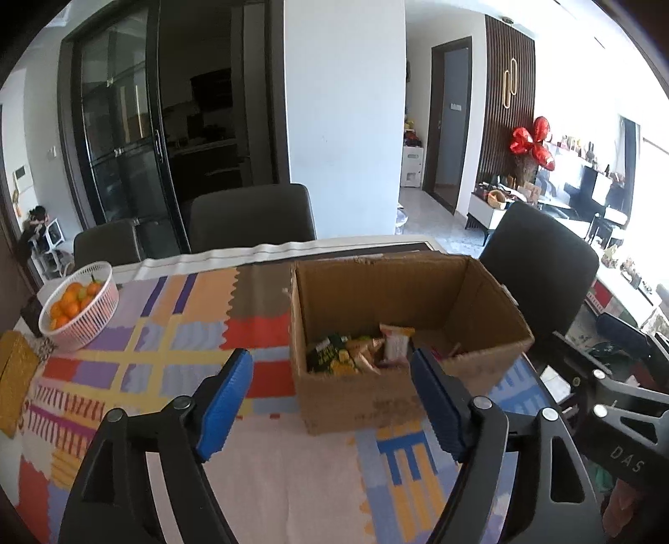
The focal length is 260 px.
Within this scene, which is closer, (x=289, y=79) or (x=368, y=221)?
(x=289, y=79)

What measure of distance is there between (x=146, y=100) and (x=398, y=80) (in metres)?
1.38

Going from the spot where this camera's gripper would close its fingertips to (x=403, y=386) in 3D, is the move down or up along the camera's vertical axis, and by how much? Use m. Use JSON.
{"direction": "down", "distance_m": 0.052}

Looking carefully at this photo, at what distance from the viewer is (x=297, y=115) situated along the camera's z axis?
1039 mm

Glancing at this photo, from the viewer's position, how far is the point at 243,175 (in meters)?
1.45

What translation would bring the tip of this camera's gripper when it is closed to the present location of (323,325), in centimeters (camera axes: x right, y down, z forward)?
(-1.1, 2.1, 22.2)

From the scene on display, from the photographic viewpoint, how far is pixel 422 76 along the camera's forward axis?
8.166 ft

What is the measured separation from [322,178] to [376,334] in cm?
109.6

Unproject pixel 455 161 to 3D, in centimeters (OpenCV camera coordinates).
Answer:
(165.0, -164.5, 285.6)

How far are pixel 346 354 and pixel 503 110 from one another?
2.66 m

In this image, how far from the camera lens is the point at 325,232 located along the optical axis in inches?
57.73

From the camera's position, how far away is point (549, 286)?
534mm

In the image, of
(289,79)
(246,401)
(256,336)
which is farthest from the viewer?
(289,79)

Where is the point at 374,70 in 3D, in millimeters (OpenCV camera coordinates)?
(209, -1046, 923)

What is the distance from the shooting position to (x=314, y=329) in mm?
357

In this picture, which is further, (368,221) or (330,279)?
(368,221)

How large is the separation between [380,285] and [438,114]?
11.481ft

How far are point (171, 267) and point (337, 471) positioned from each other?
58.9 cm

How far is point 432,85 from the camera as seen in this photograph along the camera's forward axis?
237.7 centimetres

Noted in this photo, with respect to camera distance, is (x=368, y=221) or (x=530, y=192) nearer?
(x=368, y=221)

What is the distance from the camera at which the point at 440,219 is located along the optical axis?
256.4cm

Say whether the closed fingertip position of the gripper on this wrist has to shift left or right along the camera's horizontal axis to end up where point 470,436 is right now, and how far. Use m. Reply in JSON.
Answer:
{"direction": "right", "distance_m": 0.044}

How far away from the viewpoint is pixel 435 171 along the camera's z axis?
3.15 meters

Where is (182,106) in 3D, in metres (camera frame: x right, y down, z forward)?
(-1.999, -2.382, 2.390)

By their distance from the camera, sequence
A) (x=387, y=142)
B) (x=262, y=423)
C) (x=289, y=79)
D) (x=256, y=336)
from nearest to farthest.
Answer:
1. (x=262, y=423)
2. (x=256, y=336)
3. (x=289, y=79)
4. (x=387, y=142)

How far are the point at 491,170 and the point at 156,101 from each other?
277.6 centimetres

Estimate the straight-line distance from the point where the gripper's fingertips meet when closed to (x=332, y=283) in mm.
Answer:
180
